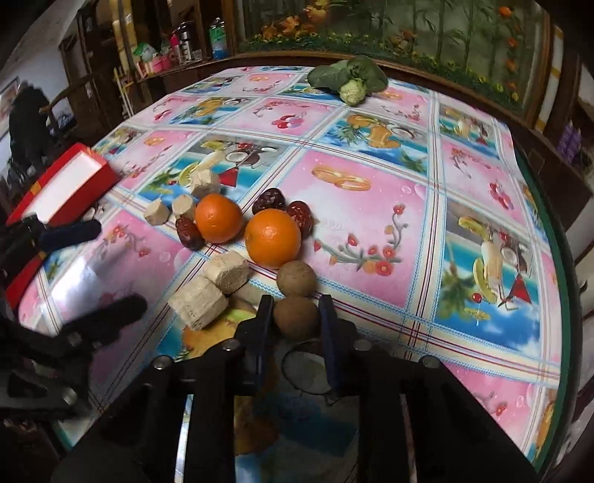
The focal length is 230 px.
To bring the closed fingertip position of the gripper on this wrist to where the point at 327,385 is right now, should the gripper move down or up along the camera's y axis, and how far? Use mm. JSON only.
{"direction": "down", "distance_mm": 35}

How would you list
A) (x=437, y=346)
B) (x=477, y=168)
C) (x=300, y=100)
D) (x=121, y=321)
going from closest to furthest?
(x=121, y=321) → (x=437, y=346) → (x=477, y=168) → (x=300, y=100)

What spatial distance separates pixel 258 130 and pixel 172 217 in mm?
155

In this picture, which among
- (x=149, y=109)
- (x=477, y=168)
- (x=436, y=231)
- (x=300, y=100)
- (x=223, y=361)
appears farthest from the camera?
(x=149, y=109)

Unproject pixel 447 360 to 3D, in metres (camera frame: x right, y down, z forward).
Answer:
(0.090, 0.068, 0.100)

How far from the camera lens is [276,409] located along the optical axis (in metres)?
0.093

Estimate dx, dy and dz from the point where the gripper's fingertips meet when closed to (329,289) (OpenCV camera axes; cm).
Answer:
(2.0, -1.0, 0.4)

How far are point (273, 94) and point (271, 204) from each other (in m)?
0.311

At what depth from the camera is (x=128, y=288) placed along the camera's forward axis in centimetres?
13.5

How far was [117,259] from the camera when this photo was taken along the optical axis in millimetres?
150

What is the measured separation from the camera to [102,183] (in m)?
0.197

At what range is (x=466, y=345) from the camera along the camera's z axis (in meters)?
0.103

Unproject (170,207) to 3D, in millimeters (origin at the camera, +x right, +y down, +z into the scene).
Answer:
(-112, -34, 183)

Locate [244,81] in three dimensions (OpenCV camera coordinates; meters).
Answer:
(-0.115, -0.376, 0.421)

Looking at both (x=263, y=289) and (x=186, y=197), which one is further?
(x=186, y=197)

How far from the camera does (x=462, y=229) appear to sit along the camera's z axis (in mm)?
156

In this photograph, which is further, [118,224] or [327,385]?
[118,224]

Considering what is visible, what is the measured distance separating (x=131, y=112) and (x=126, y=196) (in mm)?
2107

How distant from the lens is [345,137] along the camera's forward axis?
0.781 feet

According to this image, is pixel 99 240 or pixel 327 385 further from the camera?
pixel 99 240

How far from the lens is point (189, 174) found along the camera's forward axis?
0.209 meters

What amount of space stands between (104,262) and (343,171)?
0.233m

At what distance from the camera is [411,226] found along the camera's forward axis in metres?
0.160

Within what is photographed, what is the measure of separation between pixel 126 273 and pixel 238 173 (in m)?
0.133

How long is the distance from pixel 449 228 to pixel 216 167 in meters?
0.223

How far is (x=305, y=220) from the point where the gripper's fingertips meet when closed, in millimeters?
57

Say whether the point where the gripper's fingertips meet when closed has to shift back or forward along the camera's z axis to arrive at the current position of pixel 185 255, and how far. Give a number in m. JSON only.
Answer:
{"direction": "forward", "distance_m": 0.022}
